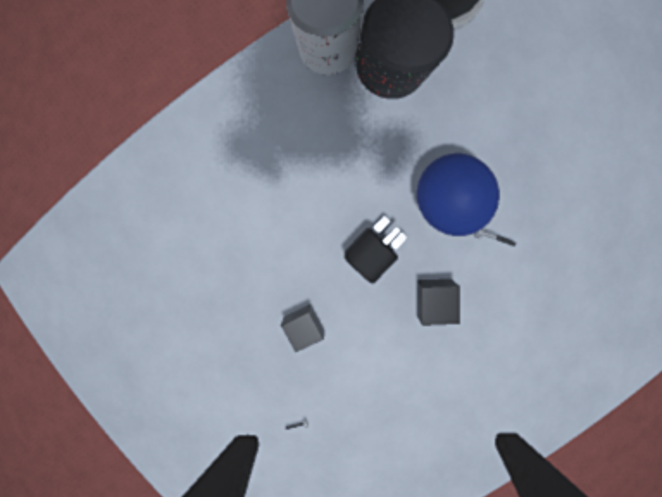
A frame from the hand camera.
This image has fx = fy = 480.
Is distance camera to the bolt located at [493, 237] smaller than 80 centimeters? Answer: Yes
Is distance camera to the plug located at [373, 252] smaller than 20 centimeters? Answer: No
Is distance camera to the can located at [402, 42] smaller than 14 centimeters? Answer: No
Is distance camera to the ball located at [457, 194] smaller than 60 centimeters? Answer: Yes
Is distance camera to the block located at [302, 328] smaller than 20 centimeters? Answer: No
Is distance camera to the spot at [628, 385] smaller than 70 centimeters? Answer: Yes
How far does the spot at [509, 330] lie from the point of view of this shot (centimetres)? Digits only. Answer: 46.8
